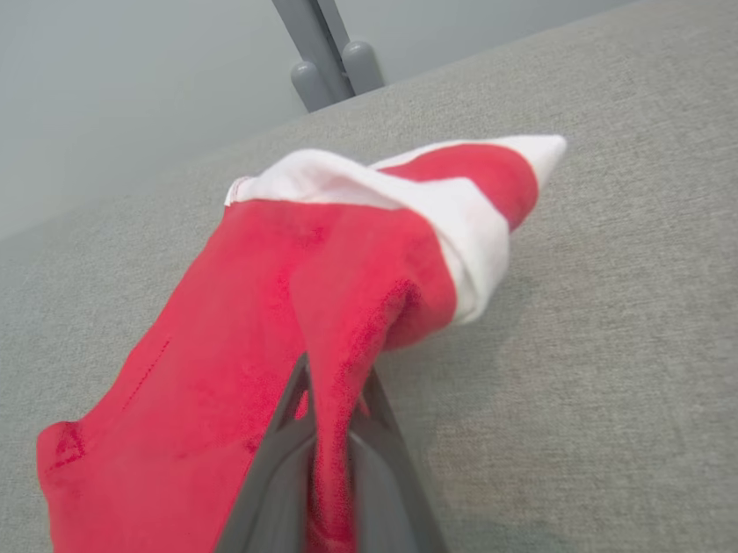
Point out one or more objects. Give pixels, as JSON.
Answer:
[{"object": "garment", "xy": [236, 321]}]

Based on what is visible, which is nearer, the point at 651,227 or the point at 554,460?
the point at 554,460

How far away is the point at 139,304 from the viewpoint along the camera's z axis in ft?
0.813

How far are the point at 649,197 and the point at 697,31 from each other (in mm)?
116

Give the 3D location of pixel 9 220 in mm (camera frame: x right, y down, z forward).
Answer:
(-732, -118, 820)

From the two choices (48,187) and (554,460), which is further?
(48,187)

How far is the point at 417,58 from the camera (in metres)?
0.591

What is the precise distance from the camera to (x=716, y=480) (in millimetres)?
124

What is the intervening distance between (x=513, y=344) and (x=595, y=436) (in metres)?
0.040

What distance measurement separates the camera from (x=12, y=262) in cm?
36.1

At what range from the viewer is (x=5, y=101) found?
603mm

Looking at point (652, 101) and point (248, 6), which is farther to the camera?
point (248, 6)

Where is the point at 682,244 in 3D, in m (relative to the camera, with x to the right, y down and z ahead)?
(0.111, -0.011, 0.166)

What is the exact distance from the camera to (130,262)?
27.8 centimetres

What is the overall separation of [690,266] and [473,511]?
0.113 meters

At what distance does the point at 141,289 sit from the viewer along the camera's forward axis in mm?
255

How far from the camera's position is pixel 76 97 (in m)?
0.608

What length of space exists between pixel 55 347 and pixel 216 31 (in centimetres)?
45.4
